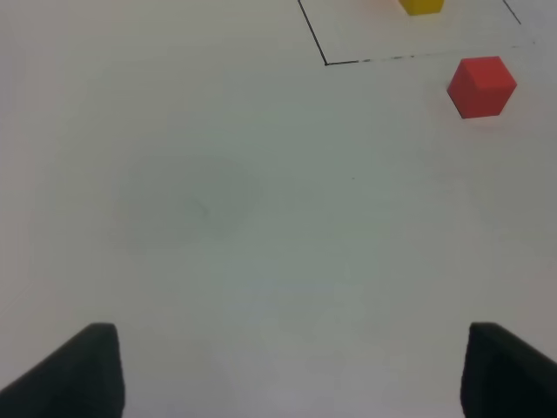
1. Is the red block more than 10 centimeters wide, edge to edge?
nope
2. At what distance from the camera does the red block appear?
roughly 45.5 centimeters
